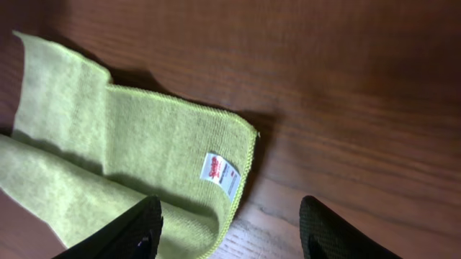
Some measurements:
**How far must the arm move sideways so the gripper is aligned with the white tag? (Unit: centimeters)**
left by 0.7 centimetres

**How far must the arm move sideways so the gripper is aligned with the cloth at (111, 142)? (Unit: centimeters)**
left by 11.3 centimetres

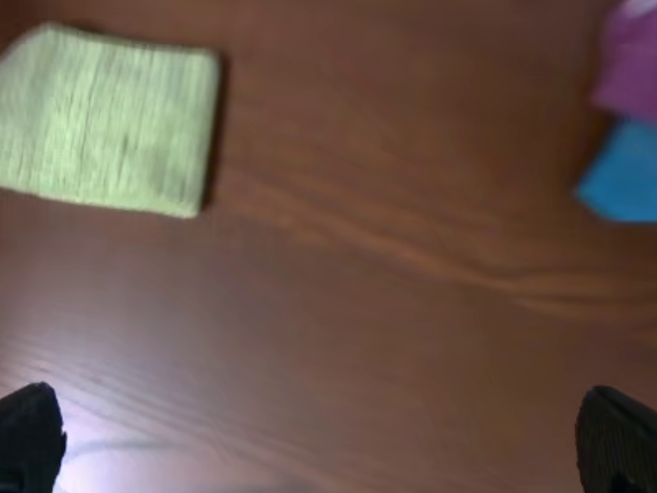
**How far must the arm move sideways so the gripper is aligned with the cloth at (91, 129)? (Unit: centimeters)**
left by 17.6 centimetres

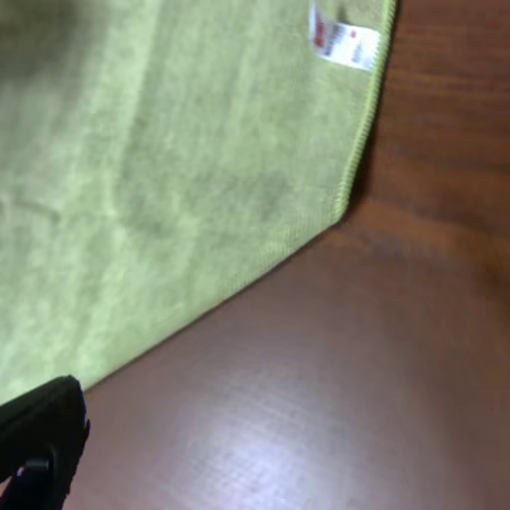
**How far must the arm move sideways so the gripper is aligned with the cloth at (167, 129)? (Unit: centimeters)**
left by 7.7 centimetres

